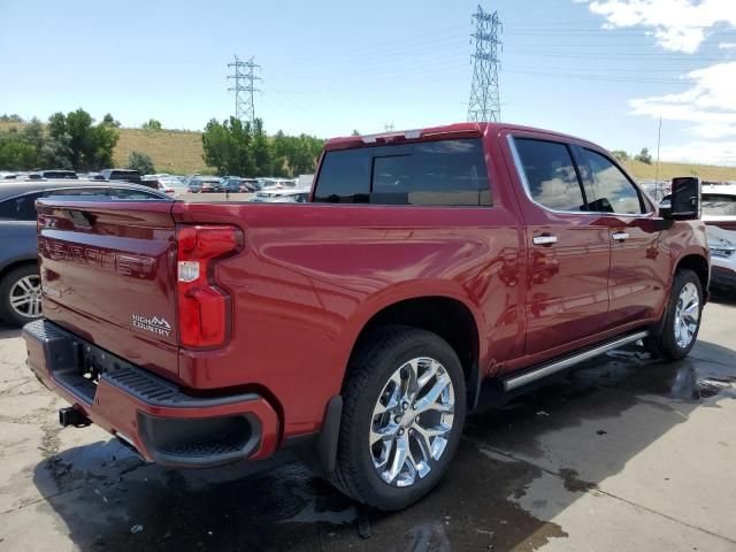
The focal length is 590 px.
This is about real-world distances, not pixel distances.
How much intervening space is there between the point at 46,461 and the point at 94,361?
45.2 inches

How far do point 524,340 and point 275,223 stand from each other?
1.95 metres

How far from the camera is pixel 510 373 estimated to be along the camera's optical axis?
11.9ft

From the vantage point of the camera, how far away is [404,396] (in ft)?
9.69

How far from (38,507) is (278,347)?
1.75 metres

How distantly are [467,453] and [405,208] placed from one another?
1.71 meters

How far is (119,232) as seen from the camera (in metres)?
2.53

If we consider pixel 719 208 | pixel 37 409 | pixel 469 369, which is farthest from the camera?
pixel 719 208

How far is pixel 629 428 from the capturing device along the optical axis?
4.10 metres

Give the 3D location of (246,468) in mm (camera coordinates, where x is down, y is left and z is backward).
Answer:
(1137, 716, -3477)

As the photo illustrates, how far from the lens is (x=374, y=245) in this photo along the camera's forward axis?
8.69 feet

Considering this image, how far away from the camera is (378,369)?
2711 mm

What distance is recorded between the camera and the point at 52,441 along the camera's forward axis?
3.84 meters

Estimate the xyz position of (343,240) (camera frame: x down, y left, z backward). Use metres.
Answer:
(-0.15, 0.11, -2.53)

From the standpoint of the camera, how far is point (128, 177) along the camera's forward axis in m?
24.4

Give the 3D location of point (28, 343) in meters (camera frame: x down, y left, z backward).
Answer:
(0.37, 1.85, -3.20)

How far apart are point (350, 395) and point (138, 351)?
0.93 m

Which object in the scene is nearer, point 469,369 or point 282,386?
point 282,386

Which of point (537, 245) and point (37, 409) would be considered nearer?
point (537, 245)

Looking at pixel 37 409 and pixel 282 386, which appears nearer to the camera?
pixel 282 386

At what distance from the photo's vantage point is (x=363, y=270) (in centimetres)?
259

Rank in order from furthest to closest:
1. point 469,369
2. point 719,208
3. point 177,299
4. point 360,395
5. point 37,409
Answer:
point 719,208
point 37,409
point 469,369
point 360,395
point 177,299

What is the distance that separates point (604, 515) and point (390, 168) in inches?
98.2
